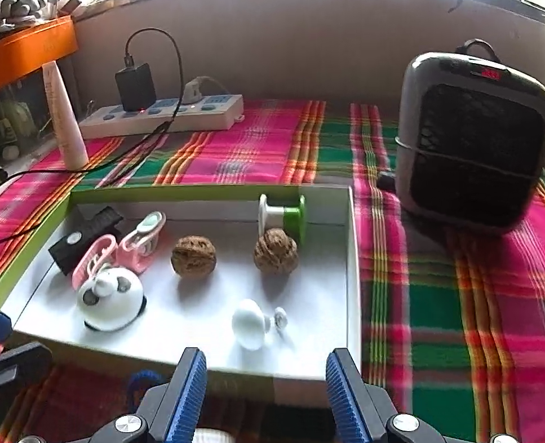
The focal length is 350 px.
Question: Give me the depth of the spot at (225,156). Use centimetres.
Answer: 36.9

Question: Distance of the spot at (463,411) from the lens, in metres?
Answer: 0.141

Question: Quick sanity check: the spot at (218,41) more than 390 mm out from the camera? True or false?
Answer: true

